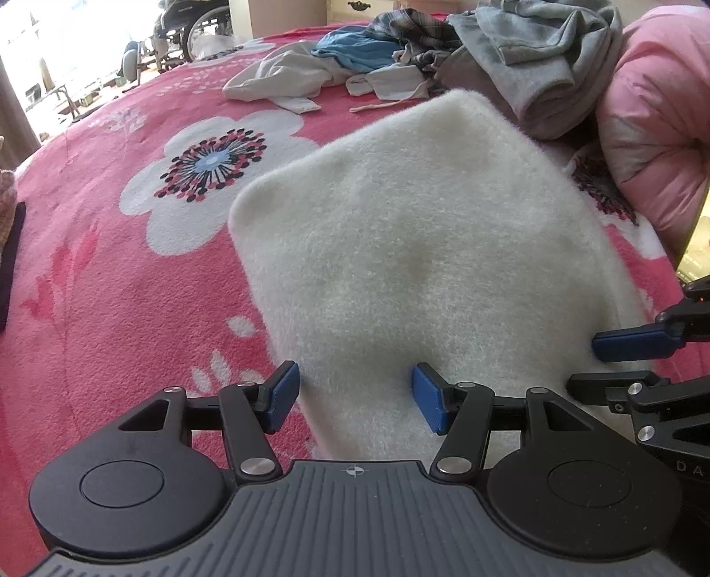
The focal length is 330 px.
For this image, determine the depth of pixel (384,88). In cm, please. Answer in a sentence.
It's about 41.8 cm away.
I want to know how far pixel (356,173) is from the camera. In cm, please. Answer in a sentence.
It's 20.0 cm away.
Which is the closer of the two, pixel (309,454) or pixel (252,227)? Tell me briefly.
pixel (309,454)
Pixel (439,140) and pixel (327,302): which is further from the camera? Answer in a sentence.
It would be pixel (439,140).
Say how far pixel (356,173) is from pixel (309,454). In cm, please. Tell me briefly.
Somewhere around 17.0 cm.
